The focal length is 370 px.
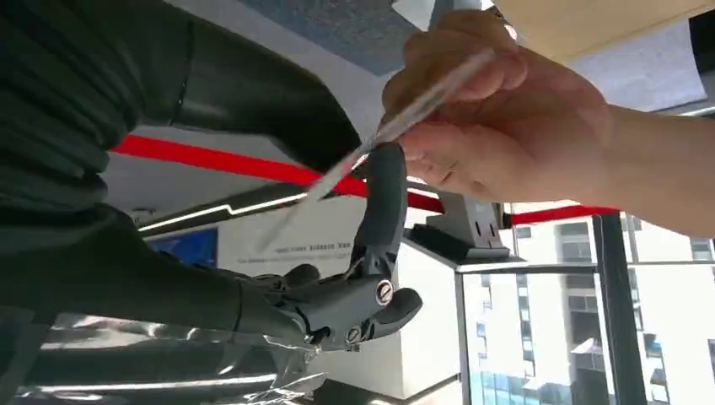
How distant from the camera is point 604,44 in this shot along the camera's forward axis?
18.68 inches

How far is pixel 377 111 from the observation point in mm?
2558

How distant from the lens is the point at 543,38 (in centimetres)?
46.2

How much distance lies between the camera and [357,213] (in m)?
3.489
